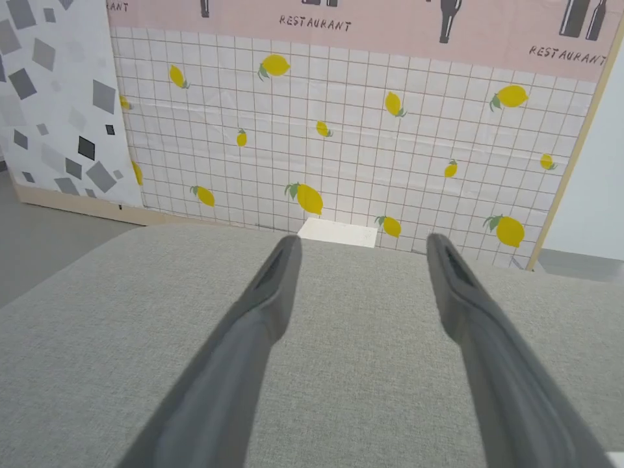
the pale pink strip at pixel (378, 39) distance from the surface at (155, 130) - 24.9 inches
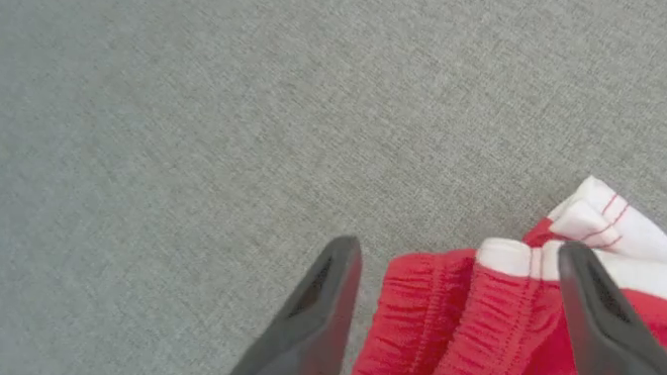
the surface at (208, 172) distance from the surface at (212, 232) - 1.0 inches
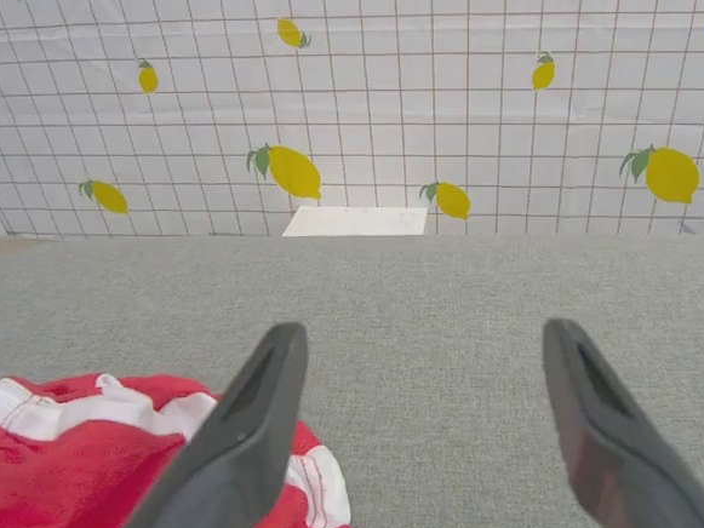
the surface at (73, 469) distance from the surface at (596, 280) - 11.6 inches
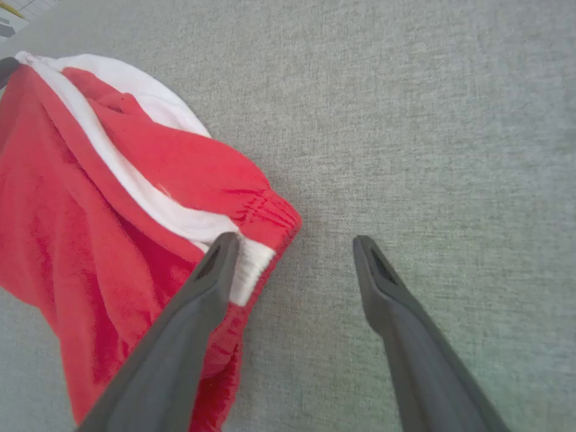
the gathered waistband at pixel (266, 210) distance from the surface at (537, 21) - 4.7 inches
